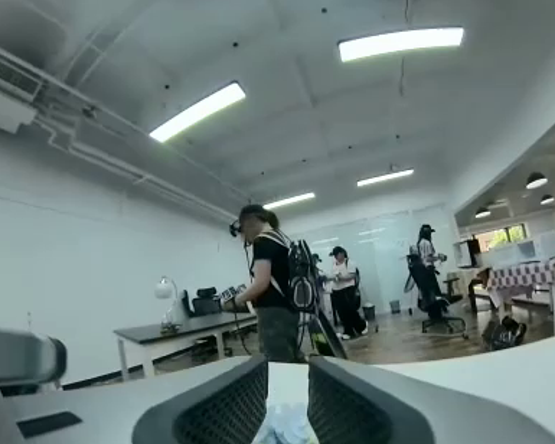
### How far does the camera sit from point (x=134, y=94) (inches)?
It's about 101.3 in away.

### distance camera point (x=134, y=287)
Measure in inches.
The camera is 116.0 in from point (x=134, y=287).

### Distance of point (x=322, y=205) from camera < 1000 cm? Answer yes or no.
Yes

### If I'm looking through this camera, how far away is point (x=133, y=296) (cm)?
Its depth is about 288.1 cm.

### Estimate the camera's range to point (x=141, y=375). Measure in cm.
Approximately 232.6 cm.

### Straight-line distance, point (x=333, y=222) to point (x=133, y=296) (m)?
They're about 4.720 m apart.

